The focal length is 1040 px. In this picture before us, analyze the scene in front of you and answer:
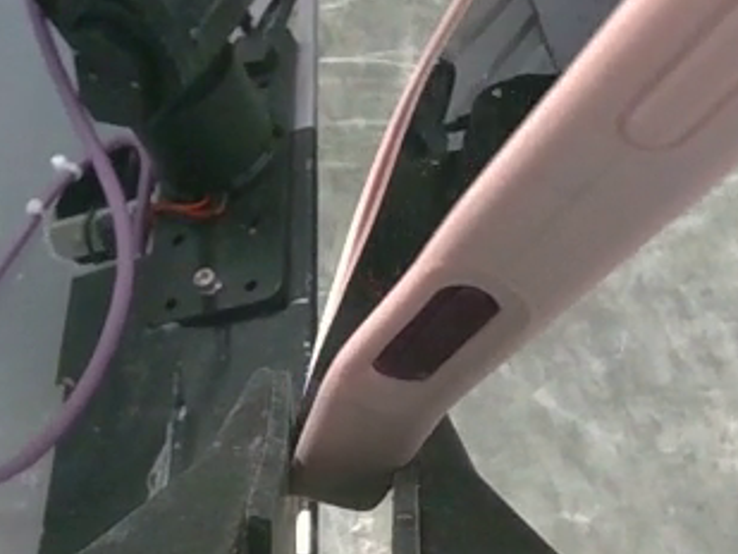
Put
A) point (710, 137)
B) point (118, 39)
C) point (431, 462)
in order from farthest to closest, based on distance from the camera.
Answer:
point (118, 39)
point (431, 462)
point (710, 137)

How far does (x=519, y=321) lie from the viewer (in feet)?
0.27

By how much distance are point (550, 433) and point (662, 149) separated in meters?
0.34

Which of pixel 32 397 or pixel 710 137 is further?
pixel 32 397

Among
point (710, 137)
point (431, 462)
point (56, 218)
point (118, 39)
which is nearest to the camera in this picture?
point (710, 137)

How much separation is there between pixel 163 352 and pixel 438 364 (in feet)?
1.30

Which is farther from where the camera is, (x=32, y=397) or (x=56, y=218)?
(x=56, y=218)

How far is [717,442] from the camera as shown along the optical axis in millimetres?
367

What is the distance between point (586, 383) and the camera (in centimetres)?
39.9

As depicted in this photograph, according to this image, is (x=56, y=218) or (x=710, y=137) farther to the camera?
(x=56, y=218)

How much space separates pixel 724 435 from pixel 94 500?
9.95 inches

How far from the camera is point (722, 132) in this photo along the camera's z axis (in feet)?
0.19

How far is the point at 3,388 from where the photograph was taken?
1.626ft

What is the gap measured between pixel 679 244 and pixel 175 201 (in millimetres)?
244

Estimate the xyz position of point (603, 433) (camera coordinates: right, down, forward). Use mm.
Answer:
(87, 58, 384)

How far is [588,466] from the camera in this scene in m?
0.38

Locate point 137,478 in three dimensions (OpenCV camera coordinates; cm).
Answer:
(-9.6, 8.4, 43.3)

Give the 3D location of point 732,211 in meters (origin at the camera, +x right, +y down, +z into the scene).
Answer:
(0.151, -0.027, 0.427)

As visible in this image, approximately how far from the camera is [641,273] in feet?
1.39

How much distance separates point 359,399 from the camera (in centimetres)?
9.8

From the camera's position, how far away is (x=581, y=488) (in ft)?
1.23
